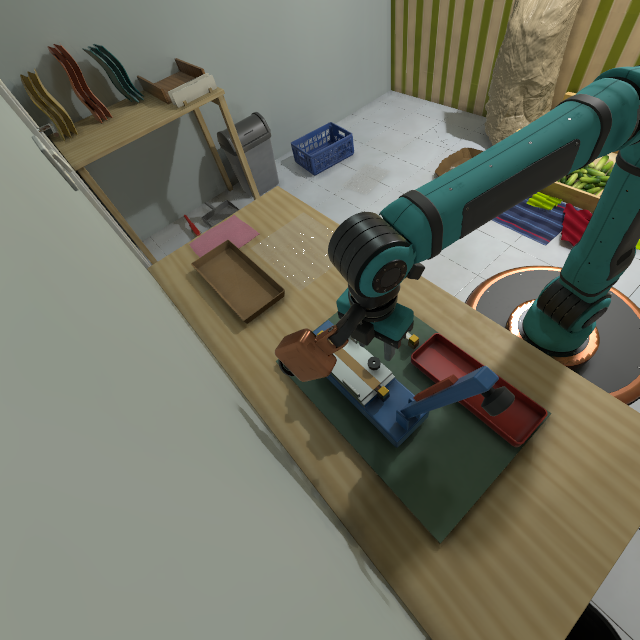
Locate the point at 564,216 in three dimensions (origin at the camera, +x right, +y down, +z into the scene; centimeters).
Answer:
(143.8, -60.9, 202.3)

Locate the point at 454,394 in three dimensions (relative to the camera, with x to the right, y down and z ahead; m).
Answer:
(0.157, 0.087, 0.401)

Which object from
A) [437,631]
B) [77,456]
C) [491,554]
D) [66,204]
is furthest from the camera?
[491,554]

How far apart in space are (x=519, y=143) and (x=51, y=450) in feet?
1.668

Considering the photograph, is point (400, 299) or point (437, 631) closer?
point (437, 631)

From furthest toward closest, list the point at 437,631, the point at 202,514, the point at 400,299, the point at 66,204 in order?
the point at 400,299, the point at 437,631, the point at 66,204, the point at 202,514

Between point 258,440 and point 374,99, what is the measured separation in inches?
144.03

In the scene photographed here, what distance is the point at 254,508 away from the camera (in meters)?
0.147

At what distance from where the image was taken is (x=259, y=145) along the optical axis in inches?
94.53

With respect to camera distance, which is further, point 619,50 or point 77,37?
point 619,50

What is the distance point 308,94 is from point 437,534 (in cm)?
311.4

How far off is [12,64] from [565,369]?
8.565ft

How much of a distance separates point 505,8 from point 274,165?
5.920 ft

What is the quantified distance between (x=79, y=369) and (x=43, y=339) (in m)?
0.011

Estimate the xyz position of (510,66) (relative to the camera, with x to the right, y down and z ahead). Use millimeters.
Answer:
(1174, -1562, 2119)

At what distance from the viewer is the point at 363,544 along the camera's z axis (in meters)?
0.595

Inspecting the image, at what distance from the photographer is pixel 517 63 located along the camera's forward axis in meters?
2.088

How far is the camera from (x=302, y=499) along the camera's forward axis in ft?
1.161

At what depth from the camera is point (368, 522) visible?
61.2 cm

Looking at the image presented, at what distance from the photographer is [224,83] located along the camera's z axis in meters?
2.337

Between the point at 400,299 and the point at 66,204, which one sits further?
the point at 400,299

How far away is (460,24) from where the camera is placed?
98.09 inches

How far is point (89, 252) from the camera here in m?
0.253
